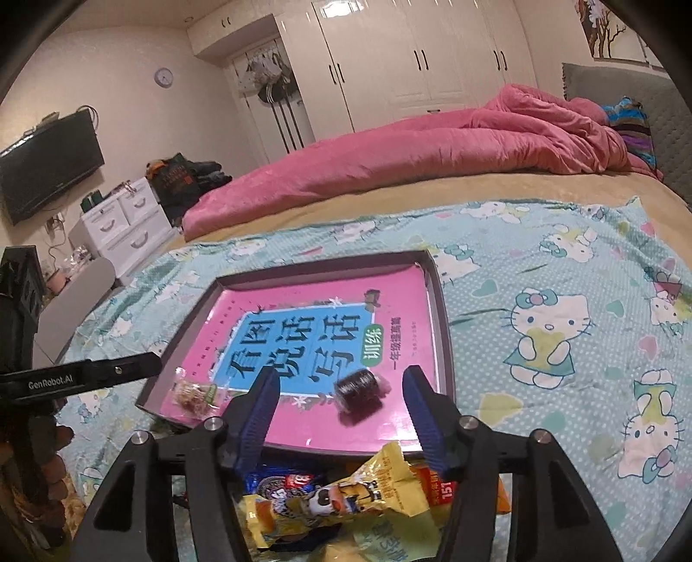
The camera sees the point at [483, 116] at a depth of 0.675 meters.
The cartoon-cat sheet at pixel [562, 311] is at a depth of 0.195 meters.
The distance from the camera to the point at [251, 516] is 0.122 meters.
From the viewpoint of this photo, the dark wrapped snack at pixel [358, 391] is 0.184 meters away.
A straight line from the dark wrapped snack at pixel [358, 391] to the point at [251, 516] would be 0.119 meters long.
